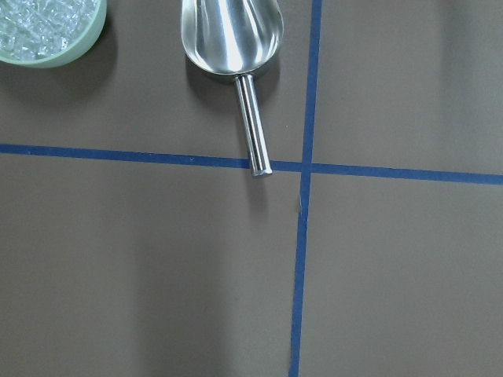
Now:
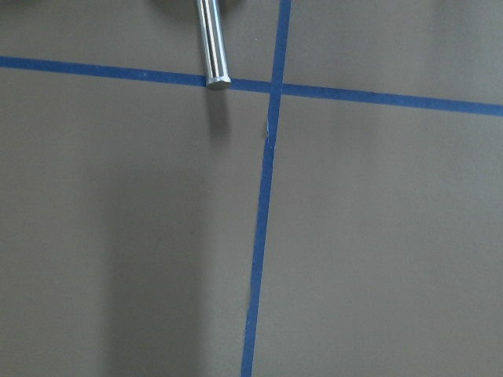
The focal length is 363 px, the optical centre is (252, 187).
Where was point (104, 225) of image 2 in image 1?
[157, 295]
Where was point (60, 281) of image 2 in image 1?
[118, 347]
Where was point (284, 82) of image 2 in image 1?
[313, 162]
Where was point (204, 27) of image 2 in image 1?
[248, 127]
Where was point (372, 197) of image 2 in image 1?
[397, 261]
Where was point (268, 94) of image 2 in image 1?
[299, 173]
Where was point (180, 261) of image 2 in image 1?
[226, 325]
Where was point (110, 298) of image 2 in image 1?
[163, 362]
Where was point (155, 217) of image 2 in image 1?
[203, 286]
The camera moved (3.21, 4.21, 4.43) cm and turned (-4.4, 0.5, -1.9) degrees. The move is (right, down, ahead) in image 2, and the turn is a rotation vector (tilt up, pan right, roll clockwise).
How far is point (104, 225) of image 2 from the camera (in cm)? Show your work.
In image 1: (157, 295)
Lens distortion: small
Corrected for the turn = (157, 295) rotated by (4.4, -0.5, 1.9) degrees = (152, 262)
Disparity in x = 152 - 104 = 48 px
Pixels from centre = 152 - 252 = -100 px
Depth = (focal length * move right - pixels from centre * move ahead) / disparity = (363 * 3.21 - (-100) * 4.43) / 48 = (1165.23 - (-443)) / 48 = 1608.23 / 48 = 33.5 cm
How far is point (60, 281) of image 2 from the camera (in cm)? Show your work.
In image 1: (118, 347)
Lens distortion: small
Corrected for the turn = (118, 347) rotated by (4.4, -0.5, 1.9) degrees = (114, 311)
Disparity in x = 114 - 60 = 54 px
Pixels from centre = 114 - 252 = -138 px
Depth = (focal length * move right - pixels from centre * move ahead) / disparity = (363 * 3.21 - (-138) * 4.43) / 54 = (1165.23 - (-611.34)) / 54 = 1776.57 / 54 = 32.9 cm
